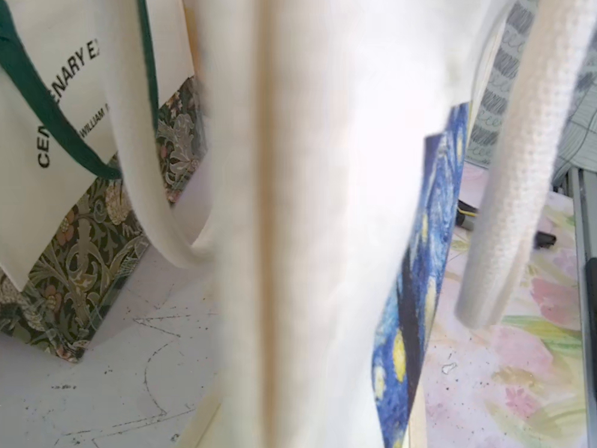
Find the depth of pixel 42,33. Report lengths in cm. 31.3 cm.
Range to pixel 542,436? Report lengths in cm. 34.2 cm.
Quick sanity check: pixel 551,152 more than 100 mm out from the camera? No.
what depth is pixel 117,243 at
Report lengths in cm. 42.8 cm.
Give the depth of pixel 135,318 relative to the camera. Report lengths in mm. 400 mm.
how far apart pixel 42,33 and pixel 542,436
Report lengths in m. 0.509 m.
